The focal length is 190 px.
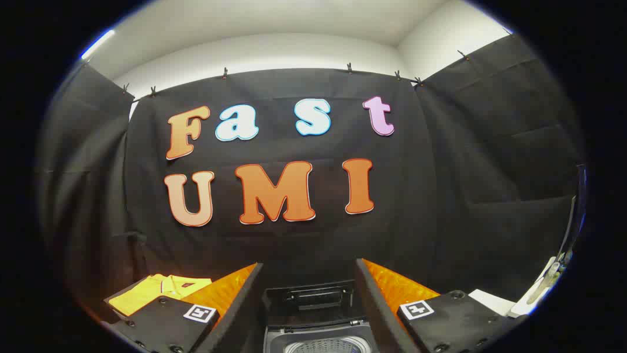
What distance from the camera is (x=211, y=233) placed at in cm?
87.2

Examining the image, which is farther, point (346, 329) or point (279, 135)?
point (279, 135)

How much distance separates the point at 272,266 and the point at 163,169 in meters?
0.907

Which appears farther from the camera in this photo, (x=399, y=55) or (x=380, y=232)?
(x=399, y=55)

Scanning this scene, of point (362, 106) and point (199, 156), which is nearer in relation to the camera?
point (199, 156)

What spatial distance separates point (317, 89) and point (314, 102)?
12.2 cm

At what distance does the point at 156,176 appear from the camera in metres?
0.874

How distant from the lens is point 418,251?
1.006m

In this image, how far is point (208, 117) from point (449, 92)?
5.134ft

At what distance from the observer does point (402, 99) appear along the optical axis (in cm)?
114.4

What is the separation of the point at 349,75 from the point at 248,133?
817 mm

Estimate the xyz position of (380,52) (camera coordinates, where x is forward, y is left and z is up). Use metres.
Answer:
(1.288, -0.593, 1.283)

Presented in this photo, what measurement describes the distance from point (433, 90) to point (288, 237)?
1.477 meters

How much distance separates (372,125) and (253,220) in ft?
2.975

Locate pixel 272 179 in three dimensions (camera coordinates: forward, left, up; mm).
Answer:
(944, 208, -14)

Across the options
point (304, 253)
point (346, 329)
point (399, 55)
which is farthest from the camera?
point (399, 55)

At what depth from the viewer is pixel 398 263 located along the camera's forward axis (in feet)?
3.224

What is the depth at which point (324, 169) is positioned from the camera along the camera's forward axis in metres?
0.988

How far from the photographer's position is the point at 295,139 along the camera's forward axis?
999 mm

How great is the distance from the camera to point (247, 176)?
36.49 inches

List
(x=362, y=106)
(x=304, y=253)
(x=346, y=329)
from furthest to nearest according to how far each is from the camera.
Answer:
(x=362, y=106) > (x=304, y=253) > (x=346, y=329)

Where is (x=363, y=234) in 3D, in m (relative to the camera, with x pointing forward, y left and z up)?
(0.972, -0.271, -0.355)

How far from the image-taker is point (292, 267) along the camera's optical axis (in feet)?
2.935
